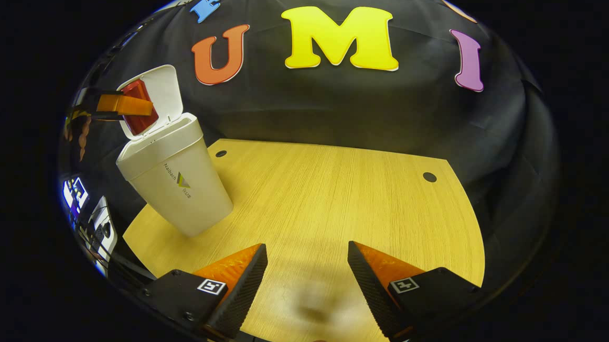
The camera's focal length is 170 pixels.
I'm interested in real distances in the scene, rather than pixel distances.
Please give distance of the spot at pixel [270, 70] from the spot at pixel [374, 240]. A rough figure will do.
Answer:
62 centimeters
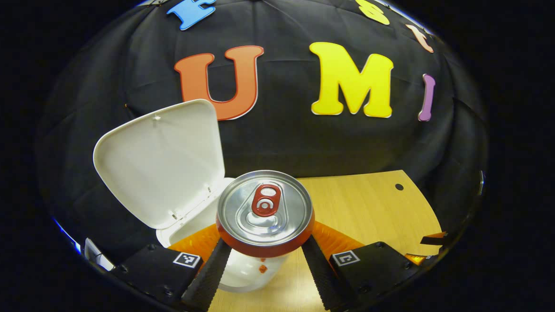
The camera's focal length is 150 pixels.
Please give distance of the spot at pixel [274, 152] from the spot at pixel [266, 123]. A rough figure will do.
Answer:
13 centimeters
